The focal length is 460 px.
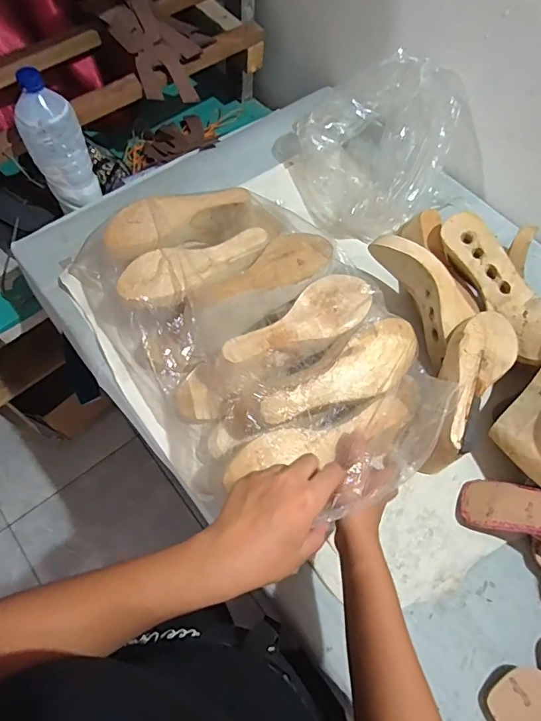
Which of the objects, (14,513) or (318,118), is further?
(14,513)

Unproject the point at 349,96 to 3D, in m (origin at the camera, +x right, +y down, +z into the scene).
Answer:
(0.132, -0.445, 0.774)

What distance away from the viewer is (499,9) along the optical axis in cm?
64.5

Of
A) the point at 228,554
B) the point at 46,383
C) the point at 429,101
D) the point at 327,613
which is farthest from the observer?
the point at 46,383

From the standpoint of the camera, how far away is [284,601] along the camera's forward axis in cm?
52.5

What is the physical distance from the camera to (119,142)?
1.052 meters

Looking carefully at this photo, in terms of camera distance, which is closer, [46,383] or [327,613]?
[327,613]

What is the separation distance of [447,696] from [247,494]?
36.0 cm

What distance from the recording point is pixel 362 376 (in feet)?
1.722

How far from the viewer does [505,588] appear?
1.772ft

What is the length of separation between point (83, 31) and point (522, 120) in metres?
0.793

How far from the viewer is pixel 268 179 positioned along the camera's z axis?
78.9cm

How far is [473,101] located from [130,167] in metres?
0.676

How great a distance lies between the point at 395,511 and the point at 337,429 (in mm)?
155

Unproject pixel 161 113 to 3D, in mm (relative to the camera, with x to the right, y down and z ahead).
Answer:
(-249, -565, 1051)

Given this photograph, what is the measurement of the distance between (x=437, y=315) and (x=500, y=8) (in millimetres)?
443

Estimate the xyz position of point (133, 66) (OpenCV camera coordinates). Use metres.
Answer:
(-0.245, -0.525, 0.821)

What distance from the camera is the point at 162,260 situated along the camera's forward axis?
1.898ft

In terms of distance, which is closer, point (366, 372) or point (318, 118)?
point (366, 372)

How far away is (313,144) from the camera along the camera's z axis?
2.527 ft

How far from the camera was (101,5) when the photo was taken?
2.764ft

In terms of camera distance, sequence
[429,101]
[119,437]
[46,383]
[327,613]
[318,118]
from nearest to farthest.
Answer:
[327,613], [429,101], [318,118], [46,383], [119,437]

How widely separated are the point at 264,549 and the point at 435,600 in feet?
1.007
